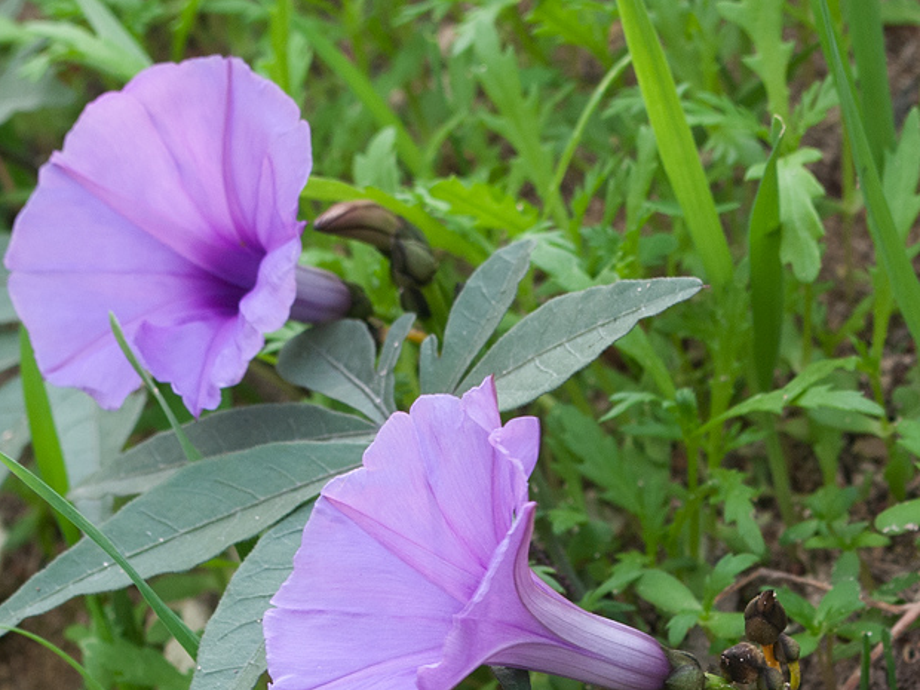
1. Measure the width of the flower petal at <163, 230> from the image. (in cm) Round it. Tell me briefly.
Approximately 6 cm.
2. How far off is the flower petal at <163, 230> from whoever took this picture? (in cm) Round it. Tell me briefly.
Roughly 35 cm.
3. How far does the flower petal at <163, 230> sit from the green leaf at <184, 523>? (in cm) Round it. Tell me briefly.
Close to 6 cm.
